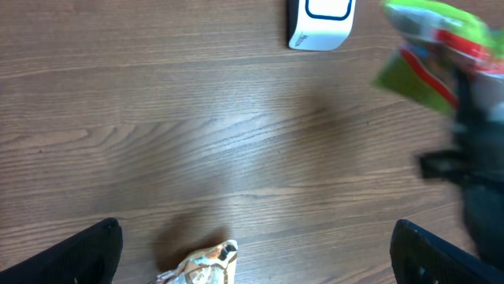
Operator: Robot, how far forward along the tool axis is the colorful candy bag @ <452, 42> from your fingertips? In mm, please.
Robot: 143
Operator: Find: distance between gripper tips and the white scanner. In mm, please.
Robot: 370
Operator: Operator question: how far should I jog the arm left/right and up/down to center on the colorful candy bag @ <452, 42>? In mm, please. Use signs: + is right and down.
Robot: [157, -55]
